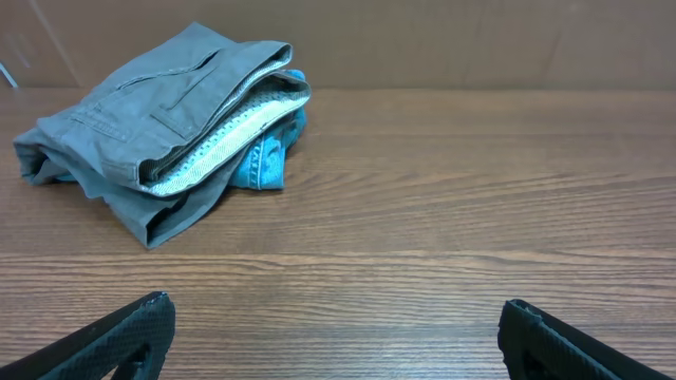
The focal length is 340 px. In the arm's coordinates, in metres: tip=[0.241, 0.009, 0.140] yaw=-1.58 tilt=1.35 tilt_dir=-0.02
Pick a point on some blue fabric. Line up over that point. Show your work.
Blue fabric: pixel (264, 164)
Where the gripper would land: below the image
Offset right in the image ~ -0.076 m
Offset up in the image ~ 0.249 m
Image right, in the arm's axes = (cos(yaw), sin(yaw)) = (cos(-1.58), sin(-1.58)) = (-0.009, -1.000)
Image up, in the arm's axes = (-sin(yaw), cos(yaw)) = (1.000, -0.009)
Move = offset right * image right + offset up * image up = -0.076 * (-0.009, -1.000) + 0.249 * (1.000, -0.009) = (0.250, 0.074) m
Target = tip + move = (0.241, 0.009) + (0.250, 0.074) = (0.491, 0.083) m
Length of the move = sqrt(0.250**2 + 0.074**2) = 0.261 m
Lined up before the move (within 0.02 m)? 0.261 >= 0.02, so no
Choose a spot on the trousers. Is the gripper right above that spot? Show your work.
Trousers: pixel (158, 95)
Where the gripper would land: below the image
Offset right in the image ~ -0.183 m
Offset up in the image ~ 0.277 m
Image right, in the arm's axes = (cos(yaw), sin(yaw)) = (cos(-1.58), sin(-1.58)) = (-0.009, -1.000)
Image up, in the arm's axes = (-sin(yaw), cos(yaw)) = (1.000, -0.009)
Move = offset right * image right + offset up * image up = -0.183 * (-0.009, -1.000) + 0.277 * (1.000, -0.009) = (0.279, 0.181) m
Target = tip + move = (0.241, 0.009) + (0.279, 0.181) = (0.520, 0.190) m
Length of the move = sqrt(0.279**2 + 0.181**2) = 0.333 m
Lined up (within 0.02 m)? 0.333 >= 0.02, so no
